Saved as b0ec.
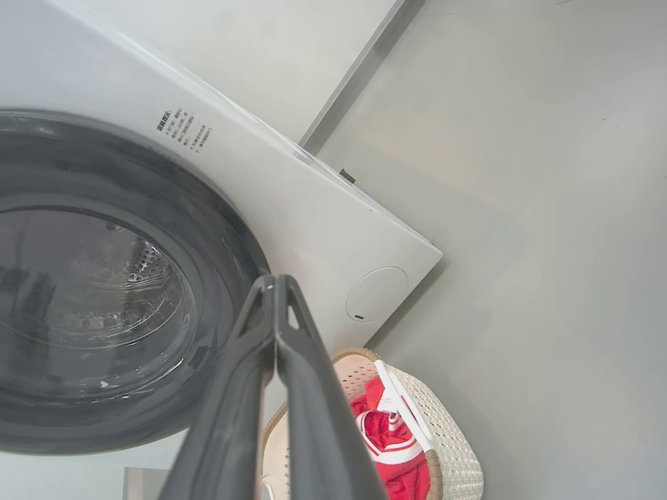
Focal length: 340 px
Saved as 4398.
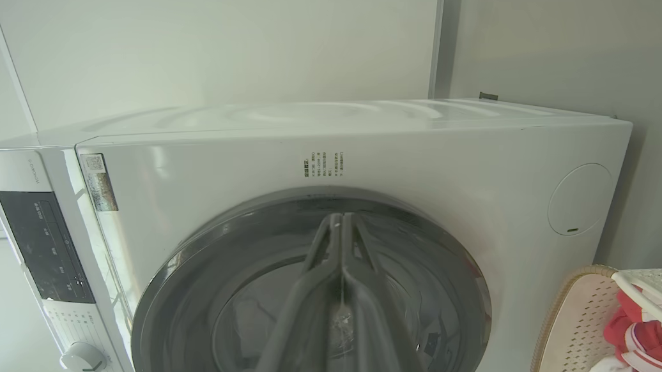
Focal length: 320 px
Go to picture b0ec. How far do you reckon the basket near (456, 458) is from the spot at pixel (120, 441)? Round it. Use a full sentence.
Measured in 3D, the distance from the basket near (456, 458) to the spot at pixel (120, 441) is 0.47 m.
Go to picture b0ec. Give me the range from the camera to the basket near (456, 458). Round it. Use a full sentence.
The basket near (456, 458) has a depth from the camera of 0.38 m.
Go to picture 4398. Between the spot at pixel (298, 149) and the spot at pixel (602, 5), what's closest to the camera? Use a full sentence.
Between the spot at pixel (298, 149) and the spot at pixel (602, 5), the lens is nearest to the spot at pixel (298, 149).
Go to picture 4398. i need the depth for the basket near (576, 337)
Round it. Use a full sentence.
The basket near (576, 337) lies at roughly 0.40 m from the camera.
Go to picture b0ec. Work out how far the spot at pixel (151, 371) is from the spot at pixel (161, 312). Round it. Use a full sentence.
From the spot at pixel (151, 371) to the spot at pixel (161, 312) it is 0.10 m.
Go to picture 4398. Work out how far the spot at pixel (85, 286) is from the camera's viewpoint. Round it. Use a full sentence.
The camera is separated from the spot at pixel (85, 286) by 0.44 m.
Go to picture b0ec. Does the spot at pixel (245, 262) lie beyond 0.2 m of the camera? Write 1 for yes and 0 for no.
1
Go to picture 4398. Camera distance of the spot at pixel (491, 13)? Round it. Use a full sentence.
The spot at pixel (491, 13) lies at roughly 0.81 m from the camera.
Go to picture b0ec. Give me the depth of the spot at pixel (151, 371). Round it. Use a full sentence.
The distance from the camera to the spot at pixel (151, 371) is 0.47 m.
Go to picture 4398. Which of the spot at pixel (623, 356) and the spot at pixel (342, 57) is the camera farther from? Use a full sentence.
Comparing how far the spot at pixel (623, 356) and the spot at pixel (342, 57) are from the camera, the farther is the spot at pixel (342, 57).
